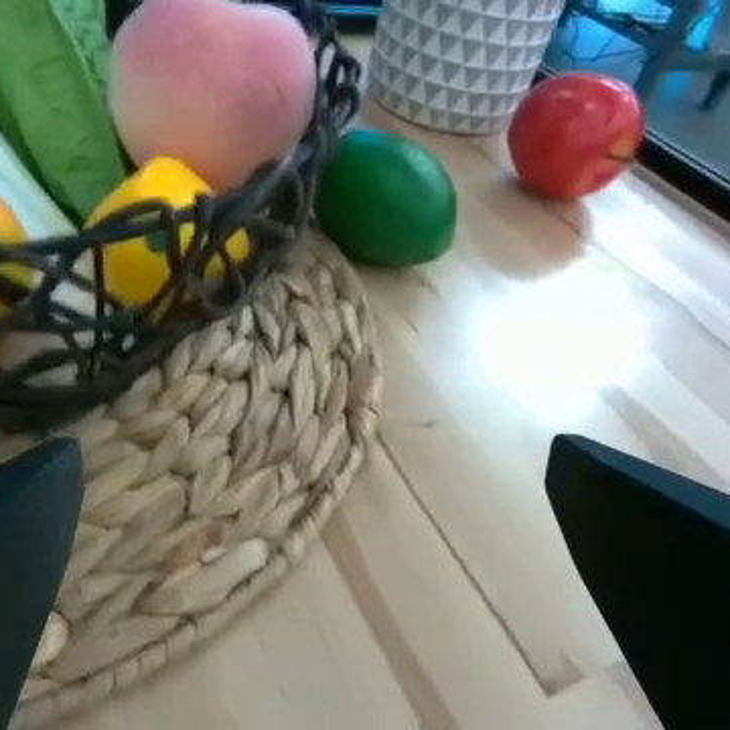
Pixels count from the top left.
If the yellow lemon is tapped gently on its left side as the camera sees it, so it shifts a bit, are the lime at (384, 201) and the yellow lemon further apart or closer together afterwards?
Closer together.
First claim: the yellow lemon is not nearer the camera than the lime. Second claim: the lime is not nearer the camera than the yellow lemon. Which is accurate, the first claim or the second claim?
The second claim.
Which of left or right would make the claim 'the yellow lemon isn't on the gripper's ___' a lie, judging by the camera view?
Left.
Someone ordered these by distance from the lens, farthest first: the yellow lemon, then the lime. Is that wrong or correct?
Wrong.
Is nudging the lime to the left in the camera frame the way to close the gap between it and the gripper?
Yes.
